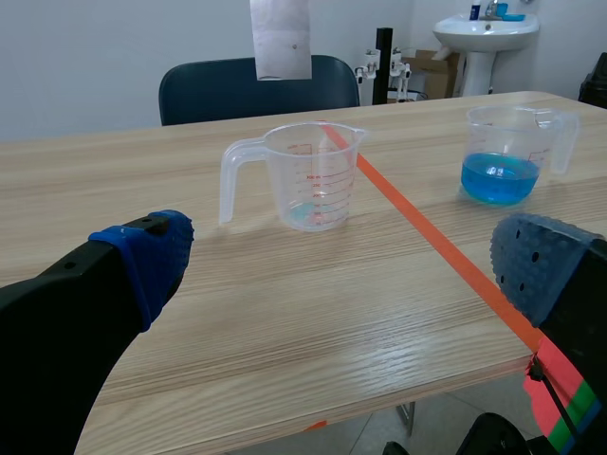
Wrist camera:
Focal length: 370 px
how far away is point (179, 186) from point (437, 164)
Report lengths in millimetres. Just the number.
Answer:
345
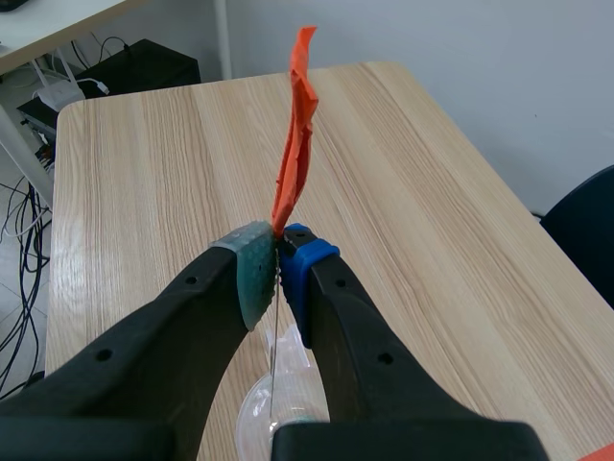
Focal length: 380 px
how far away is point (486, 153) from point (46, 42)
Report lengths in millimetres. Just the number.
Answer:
986
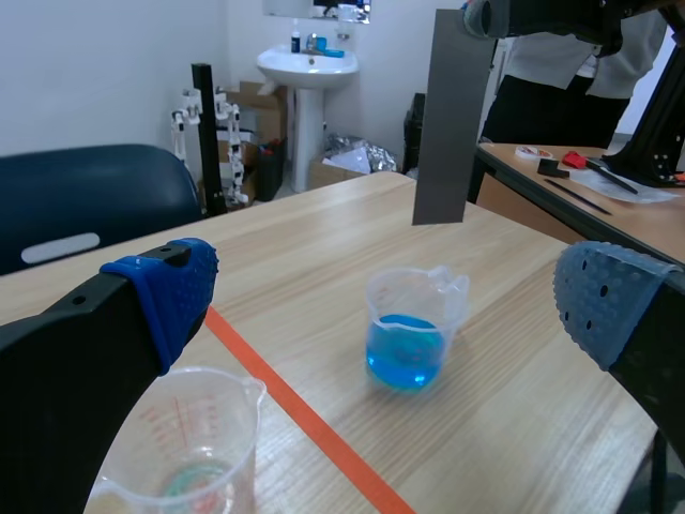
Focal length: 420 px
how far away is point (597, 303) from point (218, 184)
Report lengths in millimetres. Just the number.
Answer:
2185
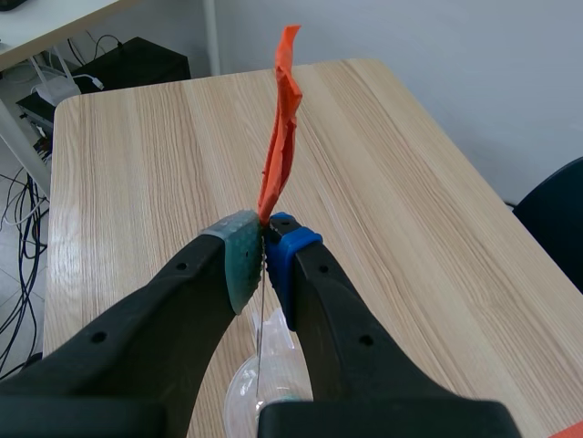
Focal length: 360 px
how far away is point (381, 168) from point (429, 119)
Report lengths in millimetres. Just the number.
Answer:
162
